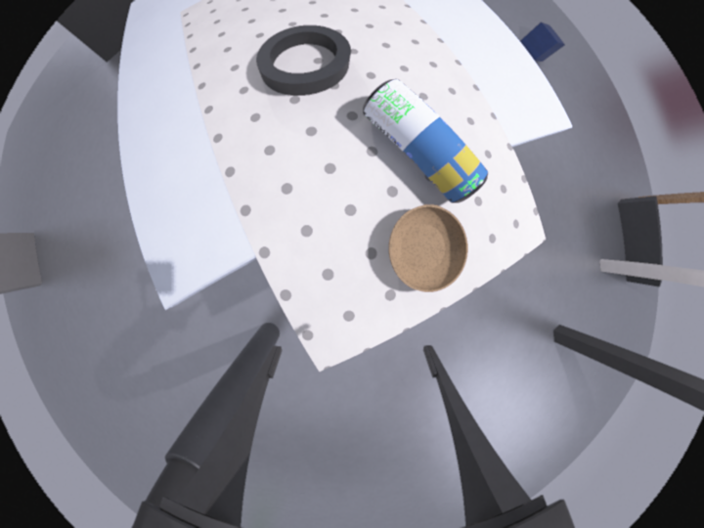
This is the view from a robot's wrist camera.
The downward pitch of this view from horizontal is 83 degrees.
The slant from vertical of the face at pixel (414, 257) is 90 degrees.
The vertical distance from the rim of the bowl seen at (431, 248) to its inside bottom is 1.9 centimeters.
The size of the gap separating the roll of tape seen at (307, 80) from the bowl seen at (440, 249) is 16.4 centimeters.
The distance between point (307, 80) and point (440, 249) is 22.6 centimeters.
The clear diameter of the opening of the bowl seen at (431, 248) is 8.0 centimeters.
